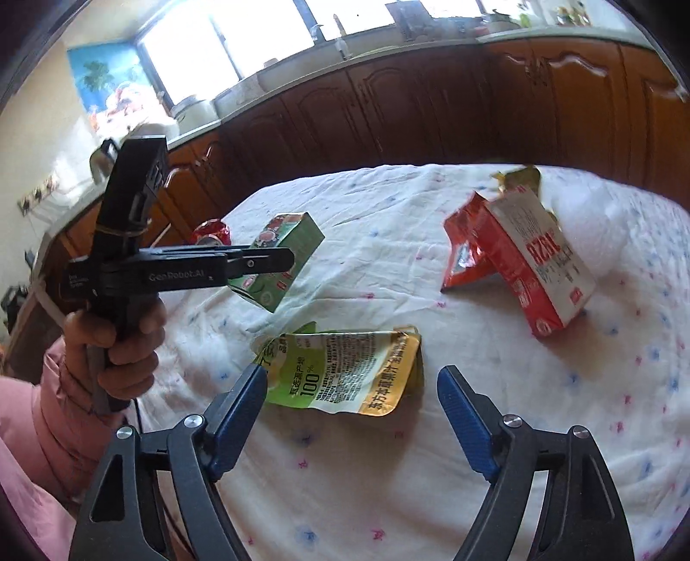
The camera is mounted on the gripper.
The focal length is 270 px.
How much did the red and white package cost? The photo can't tell.
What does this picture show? A gripper's two jaws reach over a cloth-covered table strewn with crumpled packaging in a kitchen, while a person in pink sleeves holds another black device at the left.
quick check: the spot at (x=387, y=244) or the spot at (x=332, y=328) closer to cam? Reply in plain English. Looks like the spot at (x=332, y=328).
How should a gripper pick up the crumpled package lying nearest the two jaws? Close the jaws gently on its opposite sides and lift slowly, since it looks light and easily crushed.
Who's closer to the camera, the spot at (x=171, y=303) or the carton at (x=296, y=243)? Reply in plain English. It looks like the carton at (x=296, y=243) is nearer.
